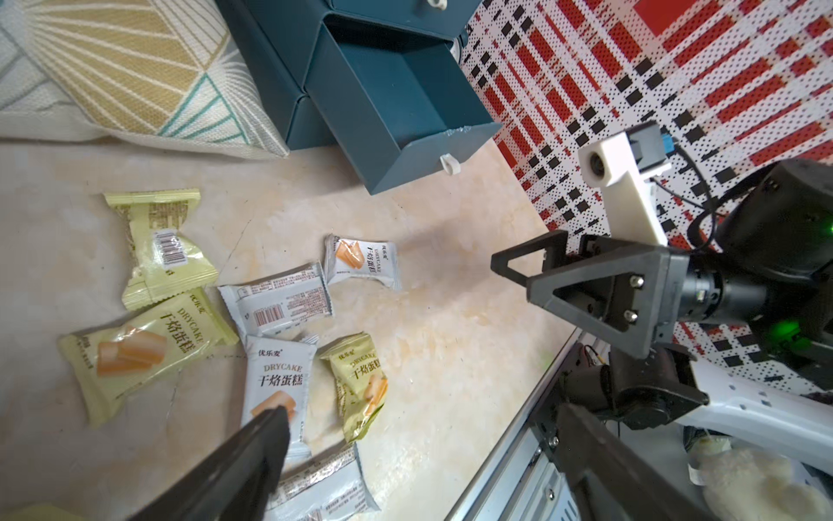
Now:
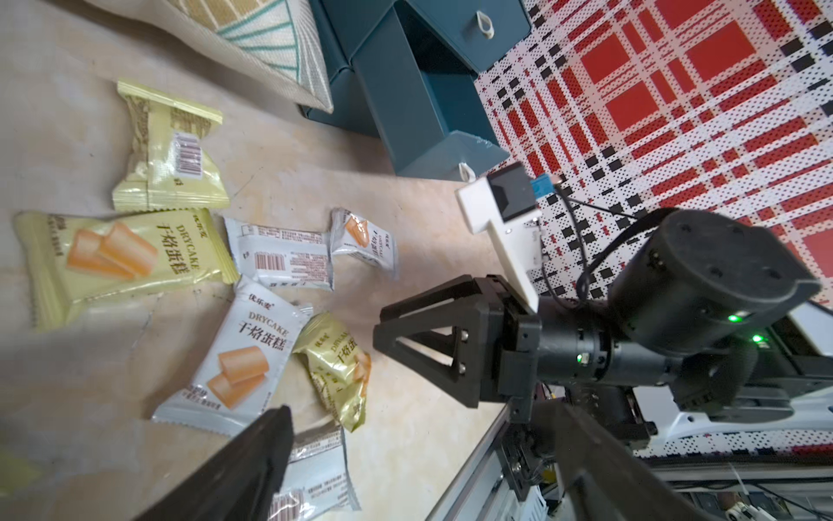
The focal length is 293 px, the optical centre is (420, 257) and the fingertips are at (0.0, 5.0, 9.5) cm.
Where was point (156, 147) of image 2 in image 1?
[142, 250]
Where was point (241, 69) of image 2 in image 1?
[196, 150]
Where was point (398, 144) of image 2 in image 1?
[365, 164]
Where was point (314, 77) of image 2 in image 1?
[261, 133]
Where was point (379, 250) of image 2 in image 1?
[376, 265]
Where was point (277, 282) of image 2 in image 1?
[281, 329]
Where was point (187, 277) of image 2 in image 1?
[194, 352]
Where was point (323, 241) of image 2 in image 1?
[315, 274]
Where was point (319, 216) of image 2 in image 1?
[313, 248]
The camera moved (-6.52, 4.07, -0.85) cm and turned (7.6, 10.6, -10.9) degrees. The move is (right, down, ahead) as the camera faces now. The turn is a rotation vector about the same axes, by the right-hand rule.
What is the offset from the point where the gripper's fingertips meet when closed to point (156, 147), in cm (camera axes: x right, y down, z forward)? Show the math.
Same point in image 1: (142, 250)
Lens distortion: small
With the camera's turn undone = (142, 250) rotated by (-7.6, -10.6, 10.9) degrees = (23, 221)
Disparity in x = 23 - 156 = -133 px
Pixels from centre = 23 - 420 = -397 px
Depth = (focal length × move right - pixels from centre × move ahead) / disparity = (293 × (-6.52) - (-397) × (-0.85)) / (-133) = (-1910.36 - 337.45) / (-133) = -2247.81 / (-133) = 16.9 cm
Right of the camera ≈ -15.3 cm
Down from the camera ≈ -5.9 cm
Offset = (right, down, depth) - fingertips = (-15.3, -5.9, 16.9) - (0.0, 5.0, 9.5) = (-15.3, -10.9, 7.4) cm
Between the fingers? no
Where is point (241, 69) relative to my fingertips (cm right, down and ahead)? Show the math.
Same point in image 1: (196, 150)
Lens distortion: small
With the camera's turn undone = (196, 150) rotated by (-7.6, -10.6, 10.9) degrees = (137, 128)
Disparity in x = 137 - 241 = -104 px
Pixels from centre = 137 - 420 = -283 px
Depth = (focal length × move right - pixels from centre × move ahead) / disparity = (293 × (-6.52) - (-283) × (-0.85)) / (-104) = (-1910.36 - 240.55) / (-104) = -2150.91 / (-104) = 20.7 cm
Right of the camera ≈ -12.7 cm
Down from the camera ≈ -12.5 cm
Offset = (right, down, depth) - fingertips = (-12.7, -12.5, 20.7) - (0.0, 5.0, 9.5) = (-12.7, -17.5, 11.2) cm
Between the fingers? no
